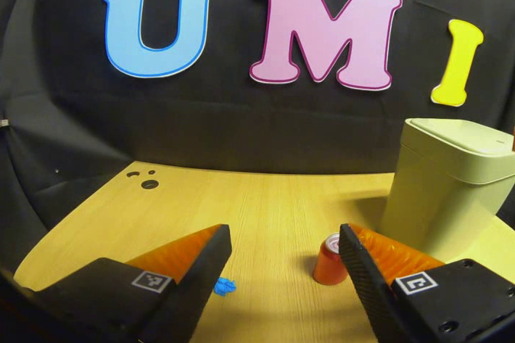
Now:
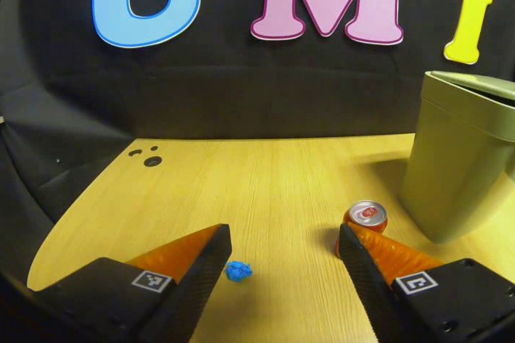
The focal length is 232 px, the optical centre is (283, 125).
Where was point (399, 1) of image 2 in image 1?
[389, 47]
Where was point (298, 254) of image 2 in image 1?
[279, 275]
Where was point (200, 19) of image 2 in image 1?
[204, 58]
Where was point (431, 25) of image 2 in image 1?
[420, 69]
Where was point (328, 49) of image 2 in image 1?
[319, 93]
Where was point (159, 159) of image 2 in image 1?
[156, 183]
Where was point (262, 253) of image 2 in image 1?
[246, 272]
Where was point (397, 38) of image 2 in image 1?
[385, 83]
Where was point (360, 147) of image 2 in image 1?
[346, 185]
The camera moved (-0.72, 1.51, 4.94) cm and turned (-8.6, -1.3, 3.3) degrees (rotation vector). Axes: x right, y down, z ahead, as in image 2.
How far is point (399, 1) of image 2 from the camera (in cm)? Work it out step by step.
In image 1: (389, 47)
Lens distortion: too large to triangulate
Depth ≈ 43.8 cm
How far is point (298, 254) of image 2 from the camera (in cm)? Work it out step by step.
In image 1: (279, 275)
Lens distortion: too large to triangulate
Depth ≈ 32.4 cm
